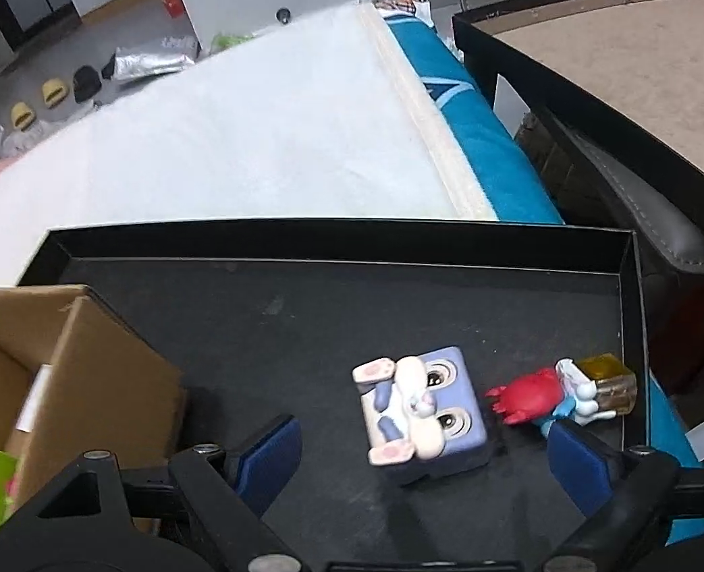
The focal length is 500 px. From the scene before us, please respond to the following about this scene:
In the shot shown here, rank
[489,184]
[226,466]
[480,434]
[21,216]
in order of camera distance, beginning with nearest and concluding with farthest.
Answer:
[226,466] → [480,434] → [489,184] → [21,216]

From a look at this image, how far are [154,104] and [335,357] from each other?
0.374 meters

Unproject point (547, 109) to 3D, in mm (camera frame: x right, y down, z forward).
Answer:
(153, -144, 365)

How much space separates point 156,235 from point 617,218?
1.043ft

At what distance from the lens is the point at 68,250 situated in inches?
14.56

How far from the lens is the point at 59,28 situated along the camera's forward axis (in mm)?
2385

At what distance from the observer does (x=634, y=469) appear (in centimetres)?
8.1

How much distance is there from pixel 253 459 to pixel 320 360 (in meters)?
0.154

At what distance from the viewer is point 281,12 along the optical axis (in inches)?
52.27

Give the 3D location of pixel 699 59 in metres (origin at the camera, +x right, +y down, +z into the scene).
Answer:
(0.331, -0.231, 0.369)

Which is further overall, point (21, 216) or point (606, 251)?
point (21, 216)

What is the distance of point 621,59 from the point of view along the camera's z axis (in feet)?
1.256

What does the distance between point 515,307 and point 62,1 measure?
3422 mm

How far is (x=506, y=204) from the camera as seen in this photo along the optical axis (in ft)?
0.941

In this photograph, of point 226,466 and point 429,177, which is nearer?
point 226,466

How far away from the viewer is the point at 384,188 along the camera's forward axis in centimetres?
31.5

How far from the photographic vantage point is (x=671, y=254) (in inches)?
10.31

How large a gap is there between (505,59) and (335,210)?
20.5 cm

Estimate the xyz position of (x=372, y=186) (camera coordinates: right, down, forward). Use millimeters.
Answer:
(13, -64, 318)

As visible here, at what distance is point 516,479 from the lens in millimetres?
198

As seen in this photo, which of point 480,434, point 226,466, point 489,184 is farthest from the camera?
point 489,184

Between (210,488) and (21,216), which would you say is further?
(21,216)

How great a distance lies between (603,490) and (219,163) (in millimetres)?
361
